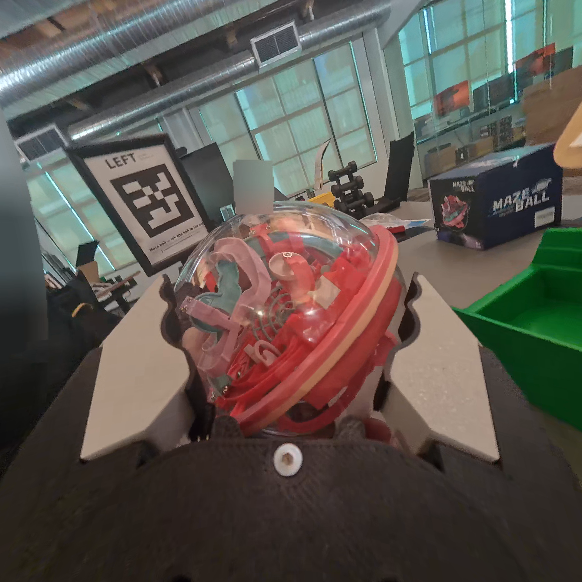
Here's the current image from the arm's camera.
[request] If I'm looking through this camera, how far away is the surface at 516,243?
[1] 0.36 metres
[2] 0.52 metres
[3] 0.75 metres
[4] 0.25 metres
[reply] [2] 0.52 metres
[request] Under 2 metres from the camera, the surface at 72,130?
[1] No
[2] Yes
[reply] [1] No
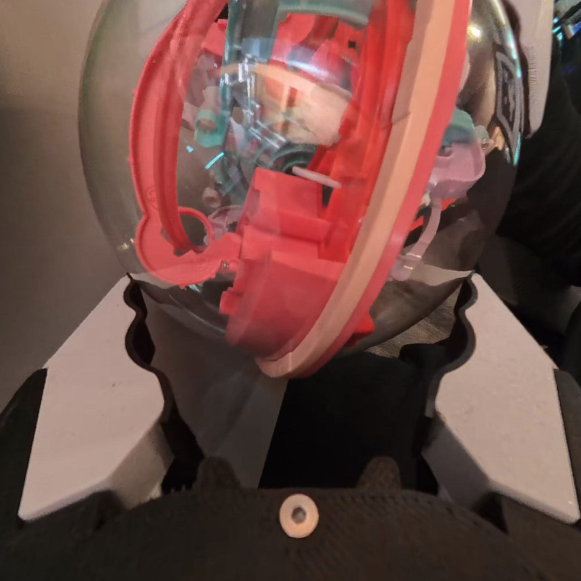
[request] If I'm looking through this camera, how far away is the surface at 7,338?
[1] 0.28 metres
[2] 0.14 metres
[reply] [2] 0.14 metres
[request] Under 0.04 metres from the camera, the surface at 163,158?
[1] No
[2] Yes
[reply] [1] No
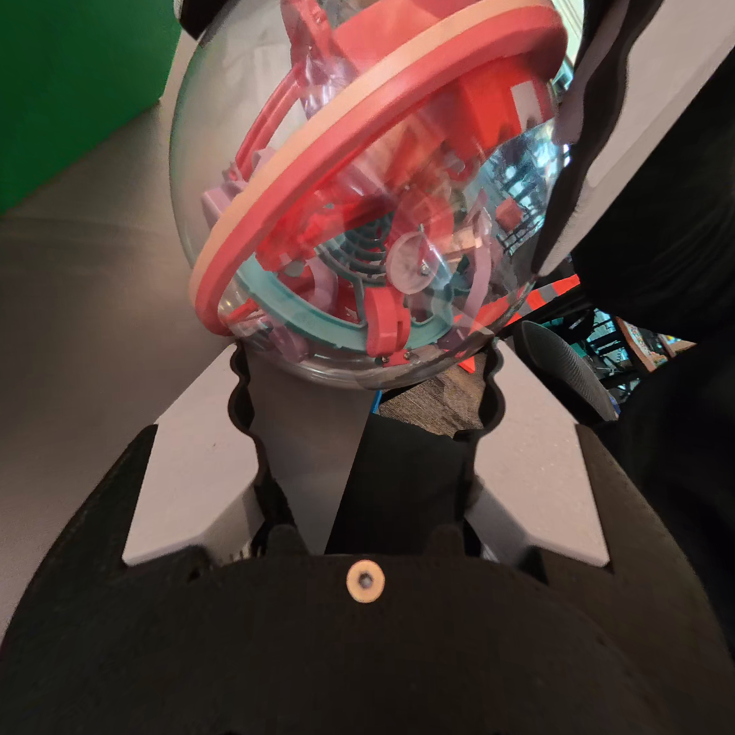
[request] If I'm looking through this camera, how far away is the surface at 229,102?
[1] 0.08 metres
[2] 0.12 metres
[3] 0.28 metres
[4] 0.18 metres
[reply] [1] 0.08 metres
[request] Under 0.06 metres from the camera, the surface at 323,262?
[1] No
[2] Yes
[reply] [1] No
